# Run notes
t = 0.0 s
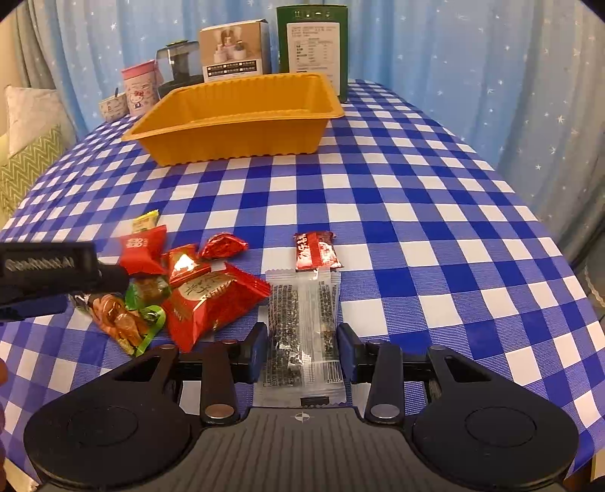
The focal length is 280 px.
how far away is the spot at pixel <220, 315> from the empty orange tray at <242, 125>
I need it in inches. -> About 8.7 in.
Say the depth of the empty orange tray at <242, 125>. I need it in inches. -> About 11.2 in.
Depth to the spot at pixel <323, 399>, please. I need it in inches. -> About 4.7 in.
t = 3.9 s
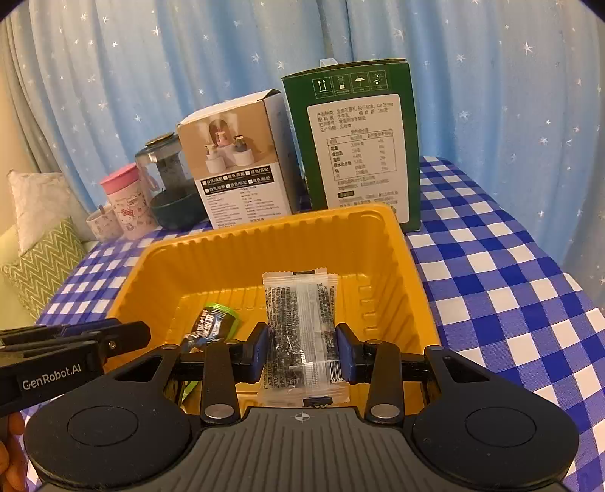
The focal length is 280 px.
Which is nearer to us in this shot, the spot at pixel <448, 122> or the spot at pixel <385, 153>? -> The spot at pixel <385, 153>.
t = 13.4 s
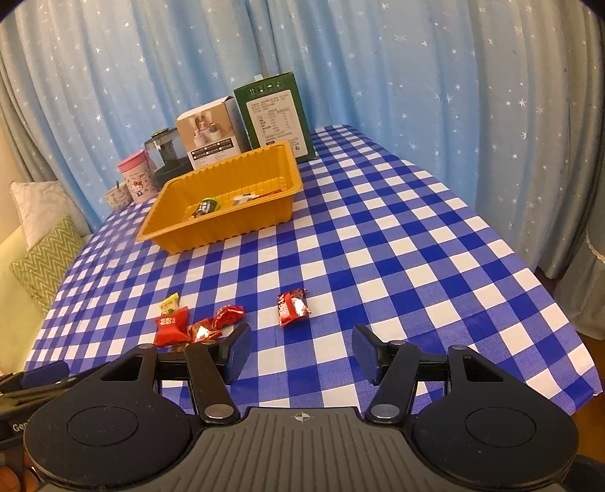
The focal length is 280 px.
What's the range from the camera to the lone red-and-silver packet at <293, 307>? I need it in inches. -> About 11.1 in.
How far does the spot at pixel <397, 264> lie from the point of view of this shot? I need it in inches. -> About 12.1 in.
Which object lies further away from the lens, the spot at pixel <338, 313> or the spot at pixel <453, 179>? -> The spot at pixel <453, 179>.
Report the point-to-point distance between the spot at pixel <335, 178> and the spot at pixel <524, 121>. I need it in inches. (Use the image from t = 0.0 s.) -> About 33.2 in.
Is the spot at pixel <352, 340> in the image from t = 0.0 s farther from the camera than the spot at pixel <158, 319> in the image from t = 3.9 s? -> No.
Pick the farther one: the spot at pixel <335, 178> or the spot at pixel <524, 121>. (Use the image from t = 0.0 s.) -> The spot at pixel <524, 121>.
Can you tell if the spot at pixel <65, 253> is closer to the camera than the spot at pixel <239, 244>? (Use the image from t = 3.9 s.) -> No.
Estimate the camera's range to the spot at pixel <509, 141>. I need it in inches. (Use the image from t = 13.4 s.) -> About 27.9 in.
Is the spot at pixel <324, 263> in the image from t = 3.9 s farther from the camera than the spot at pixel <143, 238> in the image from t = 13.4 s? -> No.
